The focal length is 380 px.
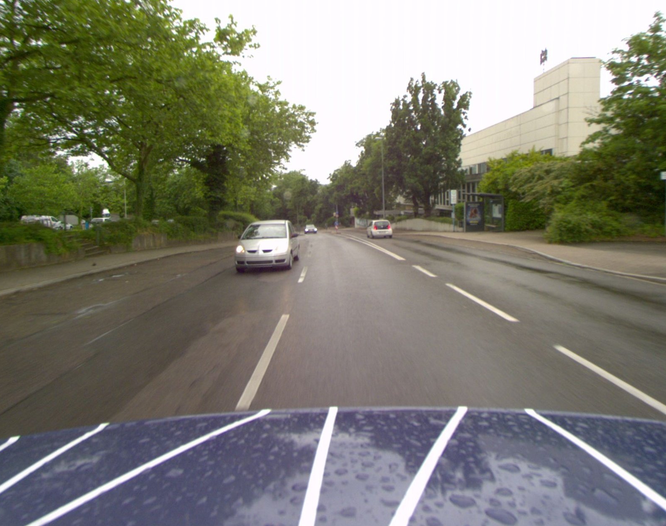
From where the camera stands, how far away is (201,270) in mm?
13465

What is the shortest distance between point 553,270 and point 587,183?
966 cm

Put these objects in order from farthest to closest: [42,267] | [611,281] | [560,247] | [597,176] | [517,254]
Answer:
[597,176], [560,247], [517,254], [42,267], [611,281]

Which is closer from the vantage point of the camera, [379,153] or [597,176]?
[597,176]

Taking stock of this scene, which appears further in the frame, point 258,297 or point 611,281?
point 611,281

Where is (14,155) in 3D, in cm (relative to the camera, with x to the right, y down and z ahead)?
(-1499, -506, 1753)

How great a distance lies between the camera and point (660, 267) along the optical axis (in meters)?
10.4

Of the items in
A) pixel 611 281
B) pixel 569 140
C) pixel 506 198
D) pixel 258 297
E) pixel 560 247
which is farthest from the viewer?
pixel 569 140

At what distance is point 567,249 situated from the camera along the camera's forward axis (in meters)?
15.2

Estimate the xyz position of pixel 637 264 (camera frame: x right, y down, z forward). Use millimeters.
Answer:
(8649, 16, 10916)

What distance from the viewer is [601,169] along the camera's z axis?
54.8ft

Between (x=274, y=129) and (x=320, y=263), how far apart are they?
13226mm

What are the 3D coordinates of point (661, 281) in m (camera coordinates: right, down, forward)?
(7.25, 0.39, 8.53)

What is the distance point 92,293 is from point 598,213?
63.2 feet

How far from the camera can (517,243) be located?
1868 cm

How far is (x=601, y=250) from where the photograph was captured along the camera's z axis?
14.4 metres

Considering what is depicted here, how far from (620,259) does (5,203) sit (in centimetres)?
8165

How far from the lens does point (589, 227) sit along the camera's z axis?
16193 mm

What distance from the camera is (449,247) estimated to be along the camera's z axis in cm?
1871

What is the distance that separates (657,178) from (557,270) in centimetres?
999

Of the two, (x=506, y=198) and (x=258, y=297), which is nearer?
(x=258, y=297)

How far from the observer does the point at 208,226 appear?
84.8 feet

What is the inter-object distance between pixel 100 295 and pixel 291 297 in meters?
4.78
